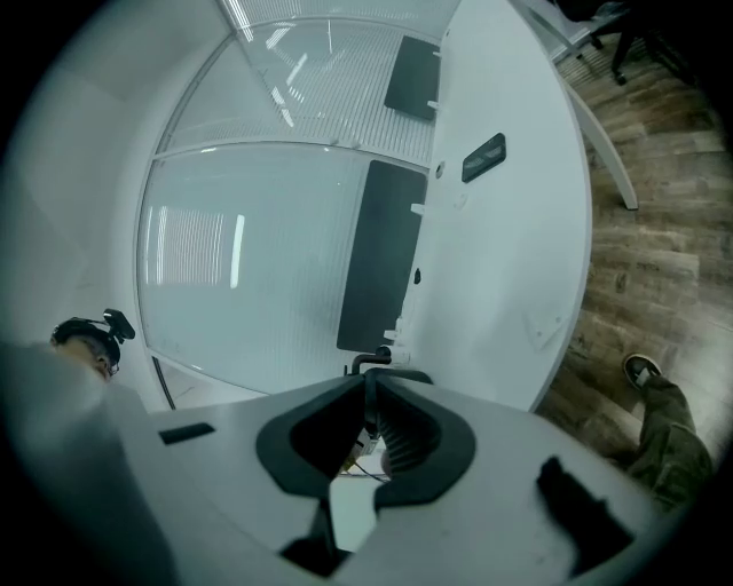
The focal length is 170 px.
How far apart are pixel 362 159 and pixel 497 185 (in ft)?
1.859

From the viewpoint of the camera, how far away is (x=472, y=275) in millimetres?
333

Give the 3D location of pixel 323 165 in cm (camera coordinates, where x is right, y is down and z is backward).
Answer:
(-19.4, -52.7, -60.6)

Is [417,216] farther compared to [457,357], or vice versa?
[417,216]

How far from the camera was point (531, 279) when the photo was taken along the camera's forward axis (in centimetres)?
19.4

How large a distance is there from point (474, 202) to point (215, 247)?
99.2 cm

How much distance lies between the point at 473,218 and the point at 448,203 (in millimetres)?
156

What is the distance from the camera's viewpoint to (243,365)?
752mm

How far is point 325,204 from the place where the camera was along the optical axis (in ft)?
2.109

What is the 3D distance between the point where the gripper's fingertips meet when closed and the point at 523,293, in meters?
0.258

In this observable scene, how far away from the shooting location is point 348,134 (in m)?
0.579

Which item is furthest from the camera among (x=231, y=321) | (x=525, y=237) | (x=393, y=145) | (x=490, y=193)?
(x=231, y=321)

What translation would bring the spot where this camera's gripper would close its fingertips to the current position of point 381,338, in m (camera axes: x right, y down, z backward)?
(0.056, 0.143, -0.630)

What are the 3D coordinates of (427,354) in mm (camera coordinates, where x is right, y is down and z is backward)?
(159, 171, -457)

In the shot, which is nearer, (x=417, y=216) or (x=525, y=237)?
(x=525, y=237)

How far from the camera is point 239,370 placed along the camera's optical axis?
0.755m

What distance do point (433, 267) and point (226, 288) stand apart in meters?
0.880

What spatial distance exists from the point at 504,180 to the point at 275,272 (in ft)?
2.621

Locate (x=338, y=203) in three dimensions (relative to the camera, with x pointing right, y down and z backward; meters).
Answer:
(-0.130, -0.364, -0.647)

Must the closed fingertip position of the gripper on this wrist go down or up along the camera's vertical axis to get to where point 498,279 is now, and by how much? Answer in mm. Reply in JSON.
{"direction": "up", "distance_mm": 76}

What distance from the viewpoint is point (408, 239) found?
2.184ft

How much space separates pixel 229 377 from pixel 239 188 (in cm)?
97.4

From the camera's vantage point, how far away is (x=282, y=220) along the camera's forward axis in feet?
2.094

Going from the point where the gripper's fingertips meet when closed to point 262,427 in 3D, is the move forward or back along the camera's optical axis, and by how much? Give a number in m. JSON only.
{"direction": "back", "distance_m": 0.059}

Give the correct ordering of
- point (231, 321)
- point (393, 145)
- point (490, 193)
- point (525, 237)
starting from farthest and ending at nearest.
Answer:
point (231, 321)
point (393, 145)
point (490, 193)
point (525, 237)

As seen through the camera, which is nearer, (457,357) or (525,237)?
(525,237)

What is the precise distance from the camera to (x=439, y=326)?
43.1cm
